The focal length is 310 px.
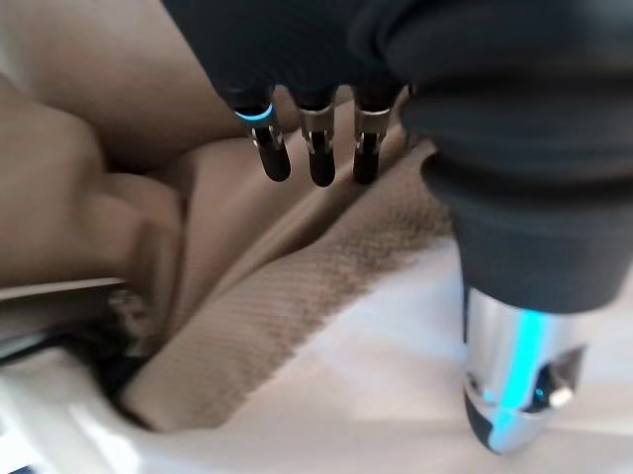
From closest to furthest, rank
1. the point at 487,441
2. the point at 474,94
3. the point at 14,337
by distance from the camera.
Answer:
the point at 474,94 → the point at 487,441 → the point at 14,337

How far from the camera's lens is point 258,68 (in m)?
0.08

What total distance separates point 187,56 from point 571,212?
0.843ft

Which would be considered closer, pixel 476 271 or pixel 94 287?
pixel 476 271

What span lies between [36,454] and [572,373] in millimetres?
184

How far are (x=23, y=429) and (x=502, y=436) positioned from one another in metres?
0.18

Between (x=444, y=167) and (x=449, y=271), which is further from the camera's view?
(x=449, y=271)

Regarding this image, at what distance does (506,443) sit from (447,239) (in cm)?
6.4

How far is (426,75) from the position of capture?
0.06 meters

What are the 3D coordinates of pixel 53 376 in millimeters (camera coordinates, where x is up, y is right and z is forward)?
(-56, -123, 141)

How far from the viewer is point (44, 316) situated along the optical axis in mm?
151

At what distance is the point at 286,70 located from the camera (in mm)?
75

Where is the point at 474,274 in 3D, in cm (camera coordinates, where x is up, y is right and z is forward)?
(-0.4, 3.4, 7.0)

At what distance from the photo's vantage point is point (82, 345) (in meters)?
0.16

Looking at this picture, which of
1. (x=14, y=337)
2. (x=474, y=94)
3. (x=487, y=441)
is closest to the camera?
(x=474, y=94)

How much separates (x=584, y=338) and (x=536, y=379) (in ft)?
0.05

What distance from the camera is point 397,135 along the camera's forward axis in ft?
0.54

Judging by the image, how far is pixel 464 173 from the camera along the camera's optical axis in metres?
0.06

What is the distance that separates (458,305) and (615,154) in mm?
77

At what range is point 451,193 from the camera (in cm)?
6.3

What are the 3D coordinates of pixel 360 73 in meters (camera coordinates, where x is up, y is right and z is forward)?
(0.041, 0.008, 0.070)

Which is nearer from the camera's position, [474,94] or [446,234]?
[474,94]

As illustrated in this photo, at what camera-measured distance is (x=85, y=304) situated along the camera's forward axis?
165 mm
